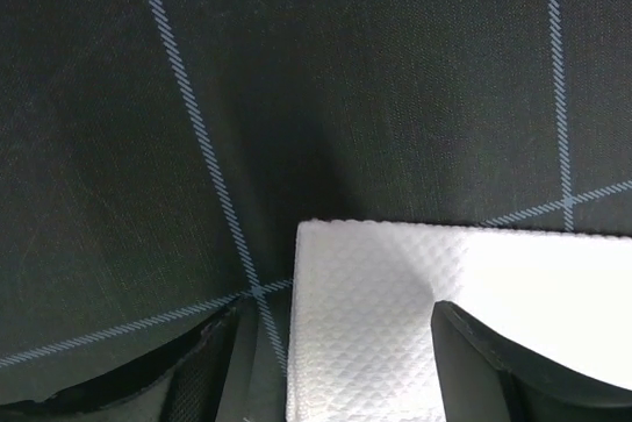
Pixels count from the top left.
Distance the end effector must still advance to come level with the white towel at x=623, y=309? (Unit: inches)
Roughly 0.4 in
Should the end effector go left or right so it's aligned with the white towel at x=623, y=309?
Right
